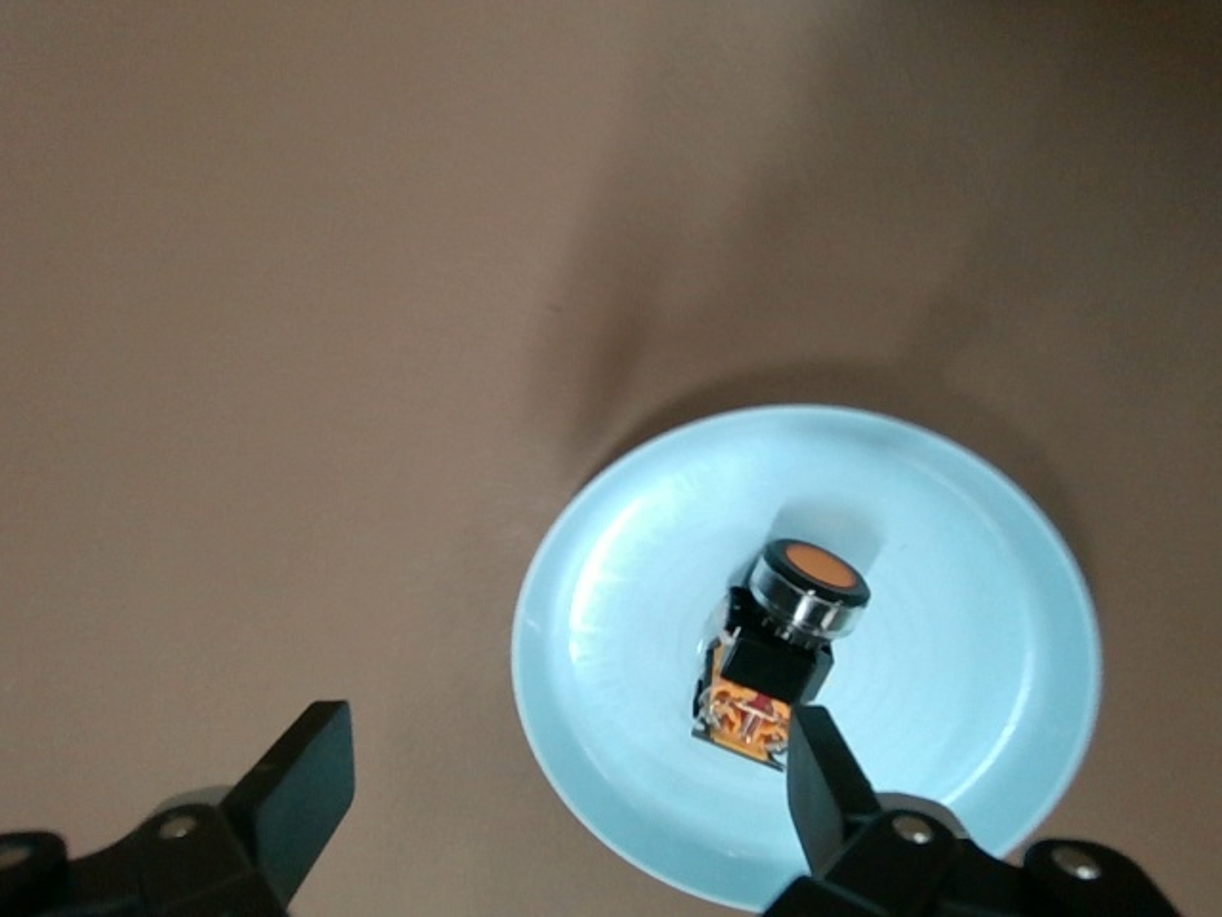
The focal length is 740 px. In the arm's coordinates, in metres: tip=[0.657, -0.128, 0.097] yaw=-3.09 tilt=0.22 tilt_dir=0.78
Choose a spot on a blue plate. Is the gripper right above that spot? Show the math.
Blue plate: pixel (611, 633)
Where the gripper would land: (629, 589)
Error right in the image ≈ -0.007 m
Error up in the image ≈ -0.018 m
Image right, in the arm's axes = (cos(yaw), sin(yaw)) = (cos(-3.09), sin(-3.09)) = (-0.999, -0.052)
Image up, in the arm's axes = (-sin(yaw), cos(yaw)) = (0.052, -0.999)
Move = error right · image right + error up · image up = -0.007 · (-0.999, -0.052) + (-0.018) · (0.052, -0.999) = (0.006, 0.018) m
New position = tip + move = (0.657, -0.128) + (0.006, 0.018) = (0.663, -0.110) m
Length of the move = √(0.006² + 0.018²) = 0.019 m
Lined up (within 0.02 m)? 0.019 < 0.02, so yes
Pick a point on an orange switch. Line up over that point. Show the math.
Orange switch: pixel (781, 648)
Where the gripper would land: (629, 589)
Error right in the image ≈ 0.050 m
Error up in the image ≈ -0.008 m
Image right, in the arm's axes = (cos(yaw), sin(yaw)) = (cos(-3.09), sin(-3.09)) = (-0.999, -0.052)
Image up, in the arm's axes = (-sin(yaw), cos(yaw)) = (0.052, -0.999)
Move = error right · image right + error up · image up = 0.050 · (-0.999, -0.052) + (-0.008) · (0.052, -0.999) = (-0.050, 0.005) m
New position = tip + move = (0.657, -0.128) + (-0.050, 0.005) = (0.607, -0.123) m
Length of the move = √((-0.050)² + 0.005²) = 0.050 m
Lined up to begin with (within 0.02 m)? 0.050 ≥ 0.02, so no
